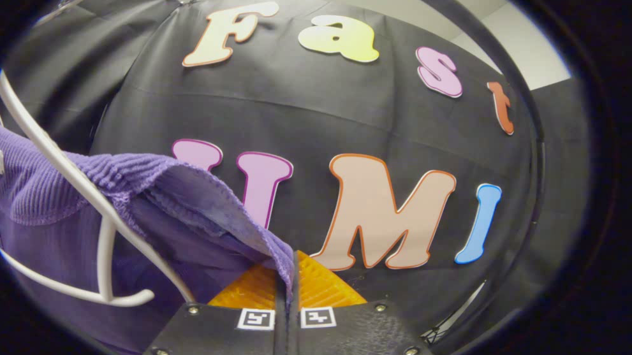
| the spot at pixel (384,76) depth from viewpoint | 0.459 meters. |
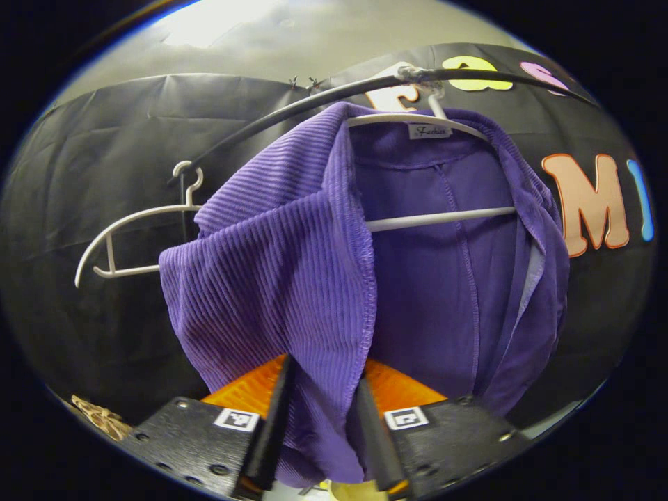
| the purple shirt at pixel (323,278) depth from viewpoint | 0.107 meters. |
